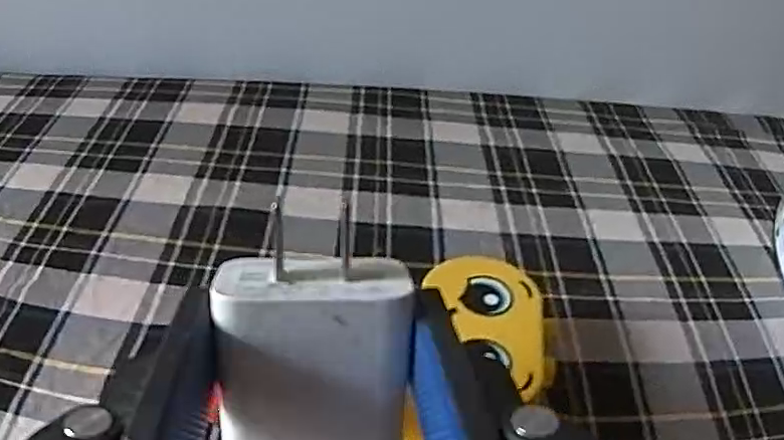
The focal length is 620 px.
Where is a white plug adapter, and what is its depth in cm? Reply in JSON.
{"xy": [315, 337], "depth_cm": 10.4}
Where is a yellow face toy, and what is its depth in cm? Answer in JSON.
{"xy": [493, 305], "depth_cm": 17.2}
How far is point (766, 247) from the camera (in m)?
0.232
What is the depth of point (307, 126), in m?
0.319
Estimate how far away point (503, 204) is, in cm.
26.4
